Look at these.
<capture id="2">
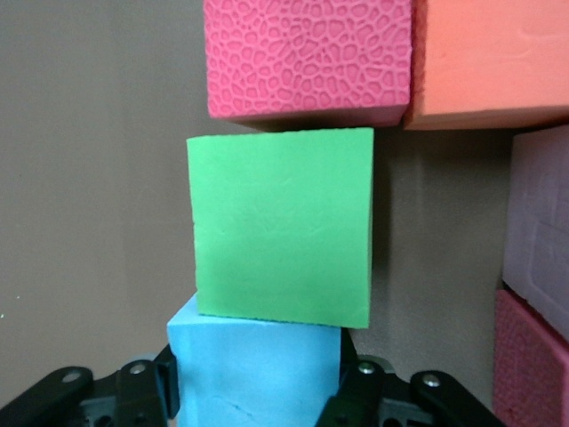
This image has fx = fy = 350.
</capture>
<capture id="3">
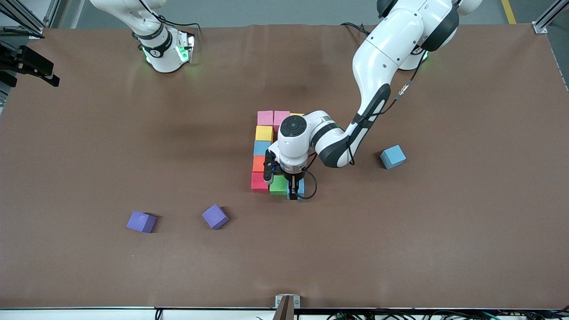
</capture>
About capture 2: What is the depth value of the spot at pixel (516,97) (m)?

0.087

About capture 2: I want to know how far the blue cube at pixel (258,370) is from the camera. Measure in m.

0.118

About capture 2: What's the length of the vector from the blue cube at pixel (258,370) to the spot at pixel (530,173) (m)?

0.119

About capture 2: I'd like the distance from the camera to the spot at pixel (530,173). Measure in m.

0.122

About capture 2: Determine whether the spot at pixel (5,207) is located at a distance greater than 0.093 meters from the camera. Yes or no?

yes

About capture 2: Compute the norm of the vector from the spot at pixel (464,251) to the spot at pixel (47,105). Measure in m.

0.231

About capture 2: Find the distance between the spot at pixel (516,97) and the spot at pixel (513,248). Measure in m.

0.073

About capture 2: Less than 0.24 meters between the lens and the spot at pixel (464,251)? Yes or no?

yes

